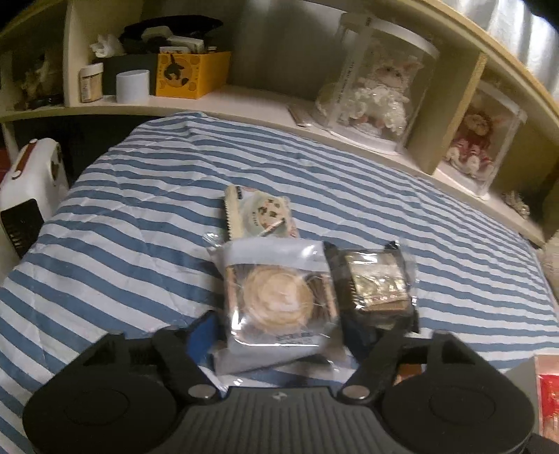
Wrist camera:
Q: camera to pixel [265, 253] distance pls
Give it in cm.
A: Somewhere near 16.6 cm.
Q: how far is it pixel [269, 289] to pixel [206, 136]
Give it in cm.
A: Looks like 23.1 cm.
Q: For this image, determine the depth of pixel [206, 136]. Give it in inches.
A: It's about 11.4 in away.
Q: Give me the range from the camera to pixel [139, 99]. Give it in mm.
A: Looks like 359 mm.
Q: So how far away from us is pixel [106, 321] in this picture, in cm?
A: I'd estimate 13.1 cm.
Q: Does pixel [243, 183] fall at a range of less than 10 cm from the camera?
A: No.
